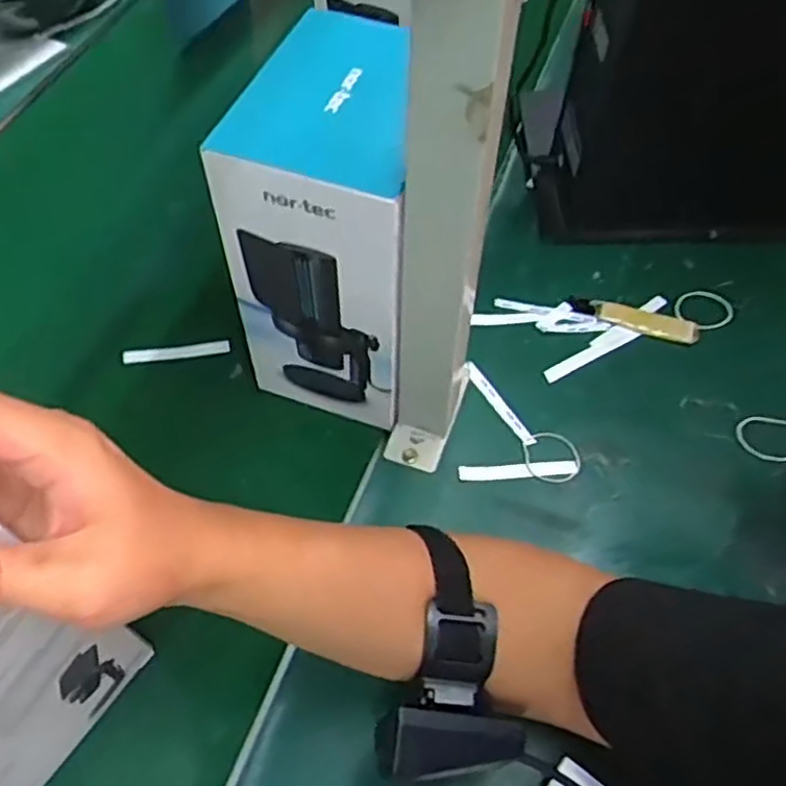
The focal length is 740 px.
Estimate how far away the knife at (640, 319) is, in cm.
62.8
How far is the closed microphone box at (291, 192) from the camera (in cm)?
50.8
